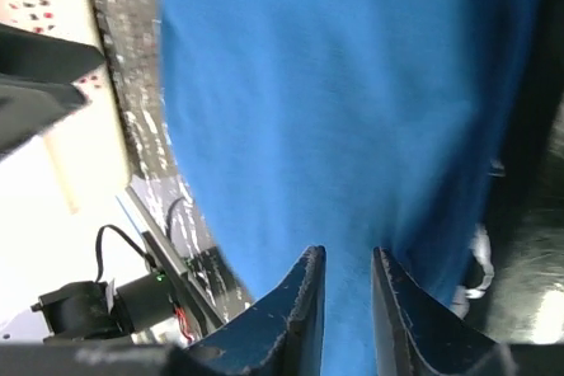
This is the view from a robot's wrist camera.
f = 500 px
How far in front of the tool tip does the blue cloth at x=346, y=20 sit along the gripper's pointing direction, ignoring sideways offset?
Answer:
That'd be 1.8 in.
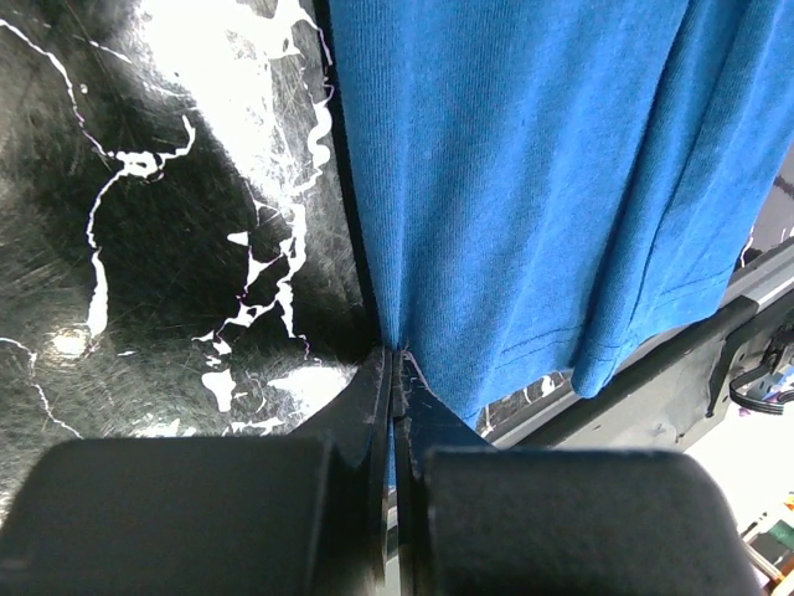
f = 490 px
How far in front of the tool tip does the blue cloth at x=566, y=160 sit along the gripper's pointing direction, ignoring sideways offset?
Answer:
That'd be 1.8 in.
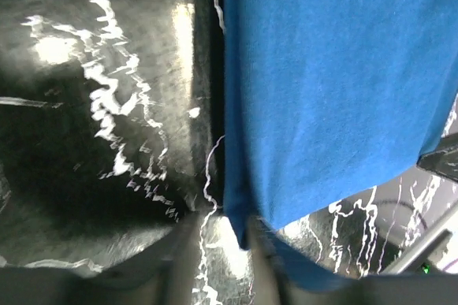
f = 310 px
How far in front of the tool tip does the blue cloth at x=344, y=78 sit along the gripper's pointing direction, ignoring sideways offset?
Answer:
That'd be 2.2 in.
